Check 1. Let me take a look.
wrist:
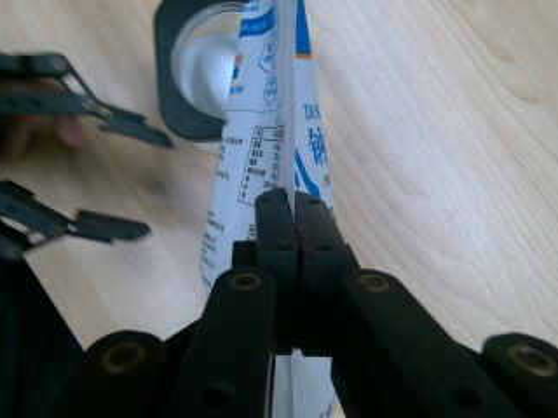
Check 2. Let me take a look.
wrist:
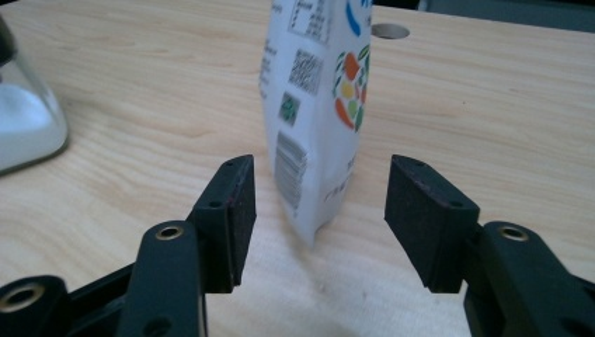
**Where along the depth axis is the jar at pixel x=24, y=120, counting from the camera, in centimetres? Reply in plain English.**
Roughly 19.5cm from the viewpoint.

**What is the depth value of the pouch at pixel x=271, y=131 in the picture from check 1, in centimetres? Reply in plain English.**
Depth: 13.4cm.

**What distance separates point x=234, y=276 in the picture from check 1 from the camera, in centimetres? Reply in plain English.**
Around 7.5cm.

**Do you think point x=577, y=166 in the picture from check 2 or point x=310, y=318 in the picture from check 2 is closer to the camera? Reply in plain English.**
Point x=310, y=318 in the picture from check 2, it seems.

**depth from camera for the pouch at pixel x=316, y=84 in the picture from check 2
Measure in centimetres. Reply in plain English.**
About 12.2cm from the camera.

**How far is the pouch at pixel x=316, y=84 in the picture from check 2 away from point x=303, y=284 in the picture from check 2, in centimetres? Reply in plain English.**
It's about 9.2cm.

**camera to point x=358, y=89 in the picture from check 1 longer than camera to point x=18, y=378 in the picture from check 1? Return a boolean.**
False

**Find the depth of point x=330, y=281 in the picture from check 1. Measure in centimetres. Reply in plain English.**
It's 8.1cm away.

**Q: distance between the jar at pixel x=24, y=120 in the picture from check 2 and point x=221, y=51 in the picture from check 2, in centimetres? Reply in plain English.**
That's roughly 18.9cm.

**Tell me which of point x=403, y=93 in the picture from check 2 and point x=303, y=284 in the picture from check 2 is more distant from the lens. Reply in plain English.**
Point x=403, y=93 in the picture from check 2 is further.

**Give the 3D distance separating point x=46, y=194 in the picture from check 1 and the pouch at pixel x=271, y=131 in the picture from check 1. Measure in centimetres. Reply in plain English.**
About 21.1cm, straight-line.

